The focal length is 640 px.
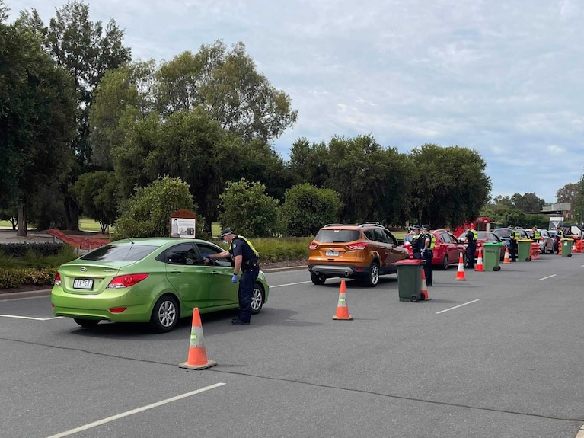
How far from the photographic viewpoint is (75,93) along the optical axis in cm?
2304

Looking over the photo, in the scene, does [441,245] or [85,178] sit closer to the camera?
[441,245]

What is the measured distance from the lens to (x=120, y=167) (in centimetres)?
4382

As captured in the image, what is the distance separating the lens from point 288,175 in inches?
2025

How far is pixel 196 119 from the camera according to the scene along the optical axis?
42.7 m

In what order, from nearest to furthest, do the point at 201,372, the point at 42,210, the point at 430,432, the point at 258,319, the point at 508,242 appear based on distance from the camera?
the point at 430,432, the point at 201,372, the point at 258,319, the point at 508,242, the point at 42,210

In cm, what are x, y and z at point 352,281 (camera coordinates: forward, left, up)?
(1959, -188, -192)

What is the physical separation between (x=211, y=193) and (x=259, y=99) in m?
15.6

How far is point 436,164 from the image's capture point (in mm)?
56243

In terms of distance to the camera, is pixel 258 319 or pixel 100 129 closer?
pixel 258 319

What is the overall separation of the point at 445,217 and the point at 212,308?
1889 inches

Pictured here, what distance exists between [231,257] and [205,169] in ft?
106

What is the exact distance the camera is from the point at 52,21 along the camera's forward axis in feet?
188

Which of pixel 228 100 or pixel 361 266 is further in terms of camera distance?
pixel 228 100

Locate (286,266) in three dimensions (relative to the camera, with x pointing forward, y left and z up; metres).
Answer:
(25.50, 0.21, -1.92)

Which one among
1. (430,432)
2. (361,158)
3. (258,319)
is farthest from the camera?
(361,158)

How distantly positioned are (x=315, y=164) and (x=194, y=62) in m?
14.6

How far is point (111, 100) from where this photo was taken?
5298 centimetres

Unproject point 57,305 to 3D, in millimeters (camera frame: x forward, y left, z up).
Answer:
(9863, 3630, -1344)

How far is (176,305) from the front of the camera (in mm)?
10224

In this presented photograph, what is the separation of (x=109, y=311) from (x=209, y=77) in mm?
48679

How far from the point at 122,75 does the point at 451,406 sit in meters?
52.3

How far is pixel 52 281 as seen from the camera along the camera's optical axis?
53.4 ft
